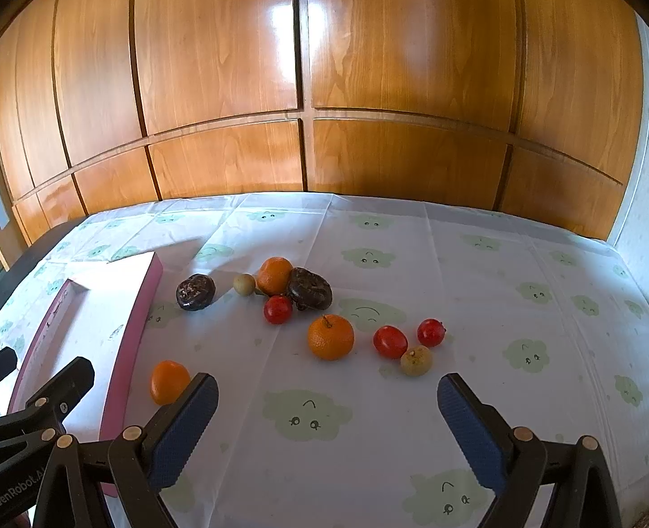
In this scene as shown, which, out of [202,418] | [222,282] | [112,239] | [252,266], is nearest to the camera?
[202,418]

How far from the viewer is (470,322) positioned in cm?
25.7

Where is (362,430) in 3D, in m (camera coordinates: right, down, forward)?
(0.028, 0.121, 0.174)

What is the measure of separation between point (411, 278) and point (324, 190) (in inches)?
11.32

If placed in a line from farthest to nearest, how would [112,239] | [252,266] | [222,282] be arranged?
[112,239] > [252,266] > [222,282]

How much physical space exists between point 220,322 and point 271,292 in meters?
0.062

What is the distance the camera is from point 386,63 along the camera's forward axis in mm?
365

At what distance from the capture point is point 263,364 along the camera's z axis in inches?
8.76

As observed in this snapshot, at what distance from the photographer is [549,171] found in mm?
395

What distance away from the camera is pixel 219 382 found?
20.6 centimetres

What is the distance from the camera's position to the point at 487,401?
183 millimetres

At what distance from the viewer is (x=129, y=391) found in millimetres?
187

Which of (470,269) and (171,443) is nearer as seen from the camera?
(171,443)

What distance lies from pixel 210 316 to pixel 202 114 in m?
0.425

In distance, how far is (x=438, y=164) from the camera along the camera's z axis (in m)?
0.454

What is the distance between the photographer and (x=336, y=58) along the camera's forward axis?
0.374 metres

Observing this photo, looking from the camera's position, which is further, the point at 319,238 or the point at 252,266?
the point at 319,238

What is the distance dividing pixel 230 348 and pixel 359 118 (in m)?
0.417

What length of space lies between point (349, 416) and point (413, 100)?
0.469 m

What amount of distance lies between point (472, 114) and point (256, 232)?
0.421 m

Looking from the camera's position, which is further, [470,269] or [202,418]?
[470,269]

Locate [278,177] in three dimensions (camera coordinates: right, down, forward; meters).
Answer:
(-0.091, -0.172, 0.527)

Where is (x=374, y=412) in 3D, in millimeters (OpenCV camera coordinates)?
(39, 112, 186)
